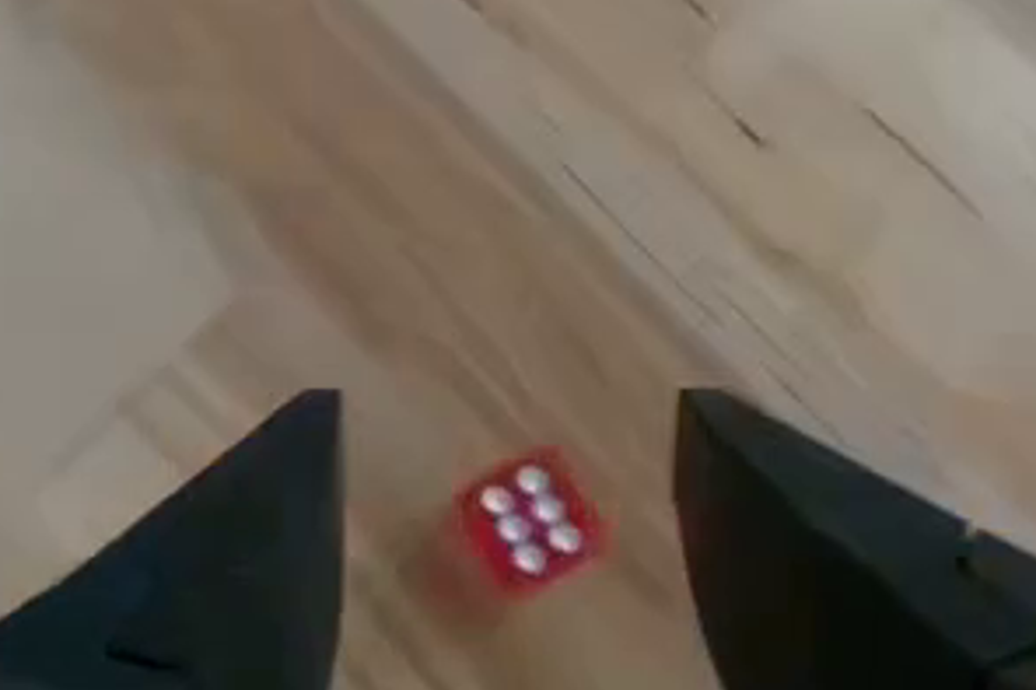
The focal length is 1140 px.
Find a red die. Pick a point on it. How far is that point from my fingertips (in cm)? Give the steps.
Where the fingertips would meet: at (530, 427), depth: about 10.9 cm
Red die: at (523, 509), depth: about 14.2 cm
Ahead = object depth - fingertip depth = 14.2 - 10.9 = 3.3 cm
Right of the fingertips: about 0.2 cm
Down from the fingertips: about 1.6 cm
Straight-line distance = sqrt(ahead^2 + right^2 + down^2) = sqrt(3.3^2 + 0.2^2 + 1.6^2) = 3.7 cm
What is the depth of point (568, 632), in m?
0.139
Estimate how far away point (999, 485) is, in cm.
14.0
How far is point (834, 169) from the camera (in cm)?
15.1
